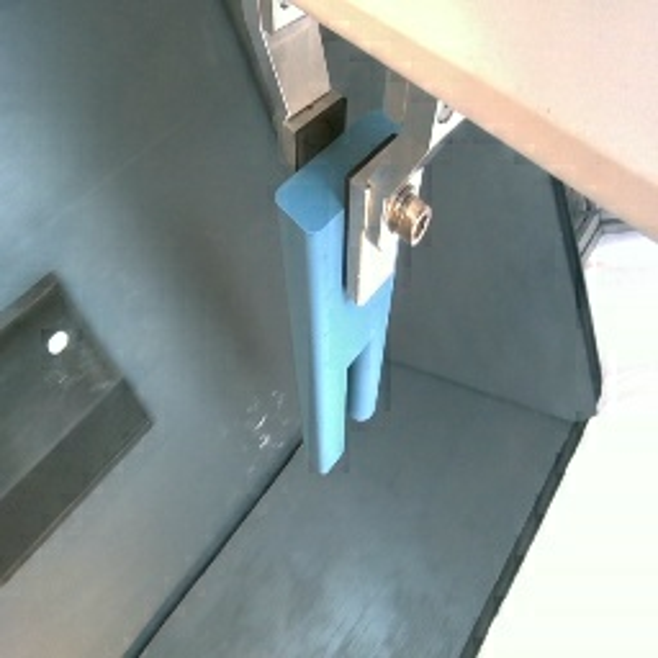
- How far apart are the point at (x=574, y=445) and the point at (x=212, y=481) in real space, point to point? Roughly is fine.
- 15 in
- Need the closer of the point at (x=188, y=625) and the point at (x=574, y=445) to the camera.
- the point at (x=188, y=625)
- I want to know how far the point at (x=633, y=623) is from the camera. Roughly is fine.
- 15 in
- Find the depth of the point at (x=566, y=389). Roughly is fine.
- 16 in
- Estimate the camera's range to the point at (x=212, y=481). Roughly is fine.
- 15 in
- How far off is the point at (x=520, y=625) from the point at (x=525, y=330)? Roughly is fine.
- 9 in
